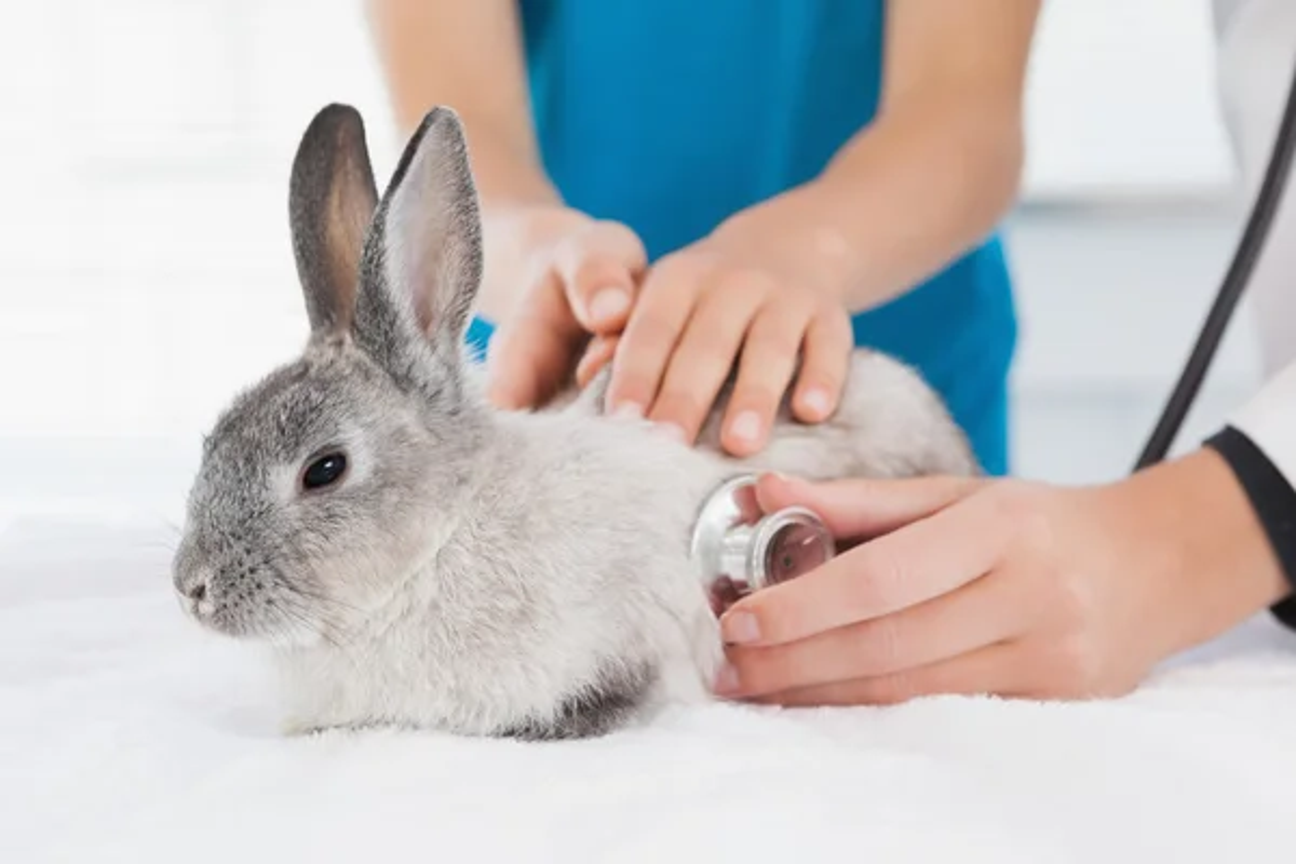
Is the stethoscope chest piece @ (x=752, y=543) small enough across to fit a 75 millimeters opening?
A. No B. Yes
B
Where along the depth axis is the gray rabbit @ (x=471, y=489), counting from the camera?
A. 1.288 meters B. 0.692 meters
B
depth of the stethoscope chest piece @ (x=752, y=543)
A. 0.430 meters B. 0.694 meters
B
